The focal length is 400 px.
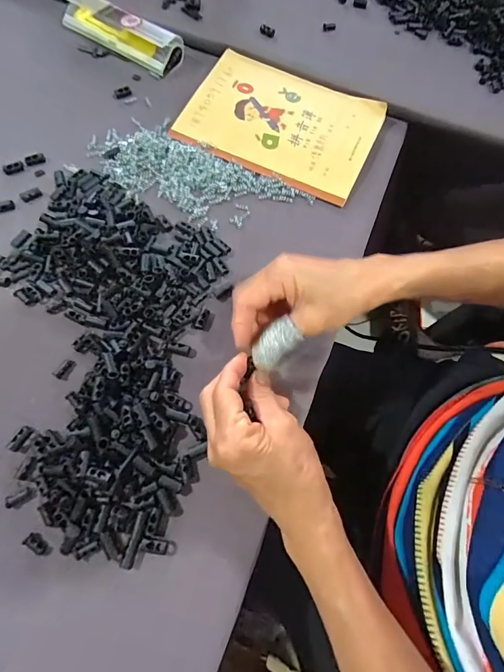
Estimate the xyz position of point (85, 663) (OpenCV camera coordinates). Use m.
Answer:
(-0.128, 0.253, 0.370)

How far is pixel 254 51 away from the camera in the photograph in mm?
448

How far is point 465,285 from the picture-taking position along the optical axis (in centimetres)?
29.7

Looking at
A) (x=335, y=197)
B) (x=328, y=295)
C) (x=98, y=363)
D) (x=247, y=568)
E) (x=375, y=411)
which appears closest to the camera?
(x=328, y=295)

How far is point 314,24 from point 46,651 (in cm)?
68.8

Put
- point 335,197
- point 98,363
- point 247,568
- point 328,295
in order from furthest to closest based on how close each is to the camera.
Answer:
point 335,197, point 98,363, point 247,568, point 328,295

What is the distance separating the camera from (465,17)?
1.426 ft

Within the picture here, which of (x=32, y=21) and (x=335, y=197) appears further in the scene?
(x=32, y=21)

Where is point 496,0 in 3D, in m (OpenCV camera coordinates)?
(0.307, -0.423, 0.414)

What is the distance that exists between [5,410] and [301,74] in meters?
0.464

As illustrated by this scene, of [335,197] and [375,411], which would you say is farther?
[375,411]

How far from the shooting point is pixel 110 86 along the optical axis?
0.452 m

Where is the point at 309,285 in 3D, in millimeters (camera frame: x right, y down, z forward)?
(43, -40, 281)

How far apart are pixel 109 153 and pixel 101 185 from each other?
0.137 feet

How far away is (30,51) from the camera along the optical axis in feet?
1.578

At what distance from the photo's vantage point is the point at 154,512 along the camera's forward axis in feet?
1.050

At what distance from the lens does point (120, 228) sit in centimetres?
37.3

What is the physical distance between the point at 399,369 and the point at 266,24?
459 mm

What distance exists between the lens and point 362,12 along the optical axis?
1.509ft

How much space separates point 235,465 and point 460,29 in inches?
22.80

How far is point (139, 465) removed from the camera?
319mm

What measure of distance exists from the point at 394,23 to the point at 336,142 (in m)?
0.224
